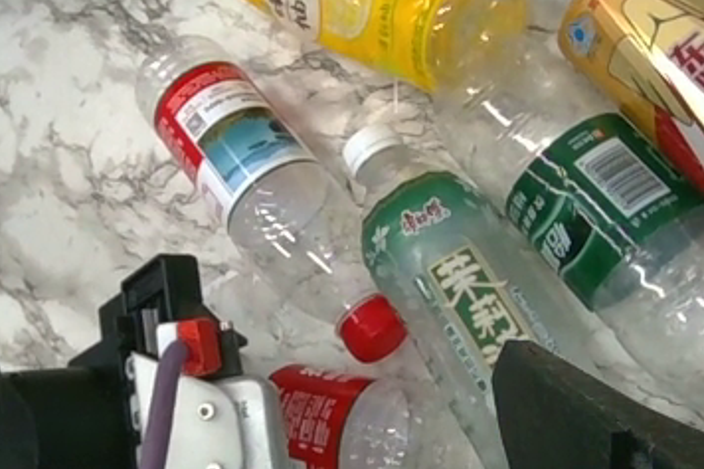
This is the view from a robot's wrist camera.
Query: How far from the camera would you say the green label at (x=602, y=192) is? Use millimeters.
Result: 334 millimeters
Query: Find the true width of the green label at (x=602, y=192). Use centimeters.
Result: 5.9 centimeters
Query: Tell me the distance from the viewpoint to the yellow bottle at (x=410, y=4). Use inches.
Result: 15.3 inches
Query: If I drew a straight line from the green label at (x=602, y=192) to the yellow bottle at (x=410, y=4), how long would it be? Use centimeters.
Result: 12.4 centimeters
